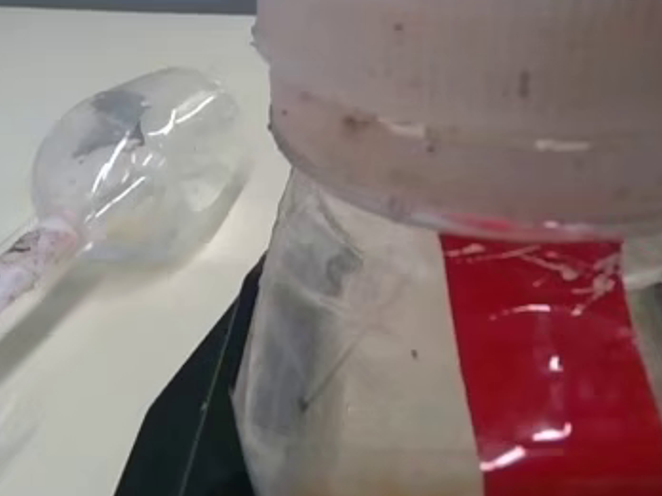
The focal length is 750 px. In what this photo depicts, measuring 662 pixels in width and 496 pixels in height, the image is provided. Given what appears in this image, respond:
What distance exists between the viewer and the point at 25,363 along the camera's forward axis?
28.2cm

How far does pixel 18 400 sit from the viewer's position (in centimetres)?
26.7

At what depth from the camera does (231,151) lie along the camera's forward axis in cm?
35.8

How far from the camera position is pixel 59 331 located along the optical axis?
0.295 metres

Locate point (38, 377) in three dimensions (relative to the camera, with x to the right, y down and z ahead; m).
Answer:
(-0.101, 0.045, 0.276)

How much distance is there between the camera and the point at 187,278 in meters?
0.315

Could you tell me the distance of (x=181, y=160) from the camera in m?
0.318

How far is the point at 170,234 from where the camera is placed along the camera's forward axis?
0.321m

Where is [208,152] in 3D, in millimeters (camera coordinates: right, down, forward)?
(-54, -42, 337)

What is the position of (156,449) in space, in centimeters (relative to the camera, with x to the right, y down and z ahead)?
(-1.4, 1.6, 6.5)

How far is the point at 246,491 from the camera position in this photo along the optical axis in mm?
63

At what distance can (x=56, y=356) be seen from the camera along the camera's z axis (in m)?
0.284
